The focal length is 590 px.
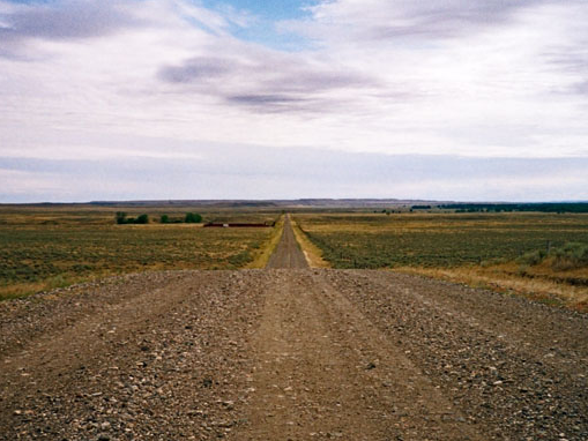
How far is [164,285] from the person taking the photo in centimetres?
1828

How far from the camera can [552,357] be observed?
853 centimetres

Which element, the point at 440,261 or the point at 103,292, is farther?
the point at 440,261

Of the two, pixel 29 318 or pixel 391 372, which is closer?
pixel 391 372

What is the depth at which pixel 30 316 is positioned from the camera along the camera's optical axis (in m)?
12.2

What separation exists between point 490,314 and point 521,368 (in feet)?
15.9

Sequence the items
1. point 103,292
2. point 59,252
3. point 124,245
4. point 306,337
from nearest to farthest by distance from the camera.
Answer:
1. point 306,337
2. point 103,292
3. point 59,252
4. point 124,245

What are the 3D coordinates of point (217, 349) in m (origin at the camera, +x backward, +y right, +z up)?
(-9.15, -1.19, -2.01)

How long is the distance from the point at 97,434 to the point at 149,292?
36.4 feet

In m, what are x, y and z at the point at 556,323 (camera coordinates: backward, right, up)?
(-11.46, 5.07, -2.00)

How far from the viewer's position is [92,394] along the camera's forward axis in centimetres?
675

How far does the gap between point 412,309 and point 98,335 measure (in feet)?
21.8

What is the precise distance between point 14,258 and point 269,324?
4676 centimetres

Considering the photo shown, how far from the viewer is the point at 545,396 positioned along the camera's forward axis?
6655mm

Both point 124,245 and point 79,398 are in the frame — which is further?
point 124,245

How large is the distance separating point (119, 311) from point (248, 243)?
58.8 metres

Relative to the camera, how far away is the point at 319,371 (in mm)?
7859

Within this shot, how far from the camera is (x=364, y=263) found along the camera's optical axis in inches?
1656

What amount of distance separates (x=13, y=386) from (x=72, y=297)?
27.9ft

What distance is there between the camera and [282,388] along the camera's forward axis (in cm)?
707

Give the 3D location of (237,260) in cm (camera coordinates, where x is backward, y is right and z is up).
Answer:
(-4692, -455, -321)

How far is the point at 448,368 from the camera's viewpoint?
7908 millimetres

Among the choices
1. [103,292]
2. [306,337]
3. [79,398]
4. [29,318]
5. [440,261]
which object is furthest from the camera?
[440,261]
